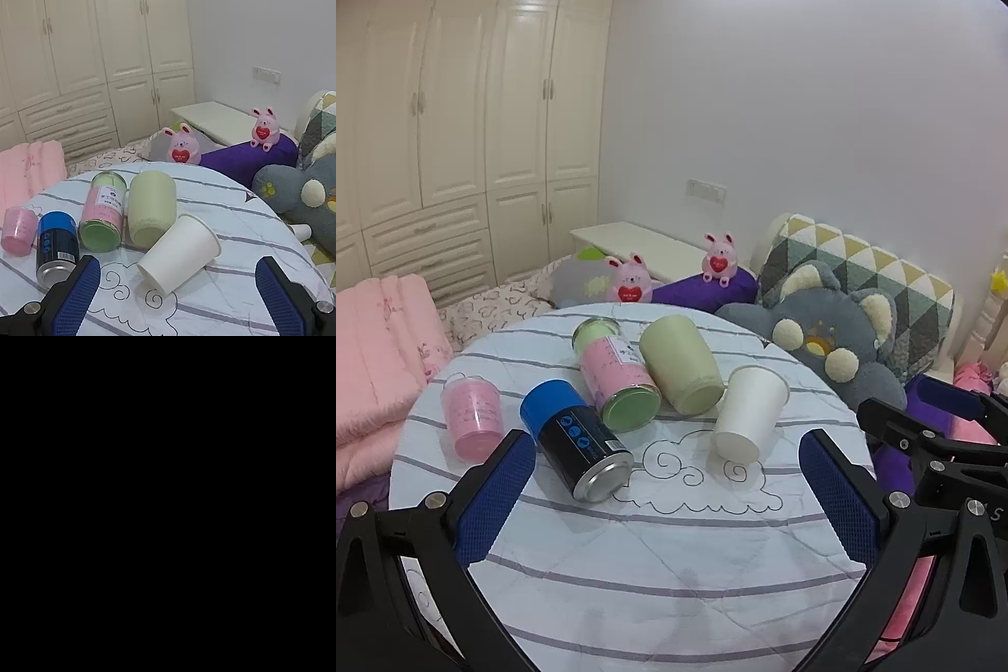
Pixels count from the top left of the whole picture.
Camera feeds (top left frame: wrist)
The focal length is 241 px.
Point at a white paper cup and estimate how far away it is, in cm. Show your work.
Pixel: (179, 257)
Edges: (162, 236), (196, 273)
Span in the image = √((196 − 162)² + (273 − 236)²) = 50 px
Real span ≈ 6.0 cm
Depth = focal length × real span ÷ span in the image = 241 × 6.0 ÷ 50 = 28.9 cm
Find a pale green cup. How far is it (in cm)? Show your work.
Pixel: (151, 211)
Edges: (126, 210), (177, 210)
Span in the image = 177 − 126 = 51 px
Real span ≈ 7.4 cm
Depth = focal length × real span ÷ span in the image = 241 × 7.4 ÷ 51 = 35.0 cm
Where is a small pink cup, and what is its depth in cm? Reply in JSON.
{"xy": [17, 230], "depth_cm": 32.8}
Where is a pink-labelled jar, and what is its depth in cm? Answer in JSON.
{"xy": [102, 217], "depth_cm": 31.9}
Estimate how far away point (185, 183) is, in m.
0.469
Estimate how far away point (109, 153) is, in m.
1.611
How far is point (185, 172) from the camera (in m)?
0.504
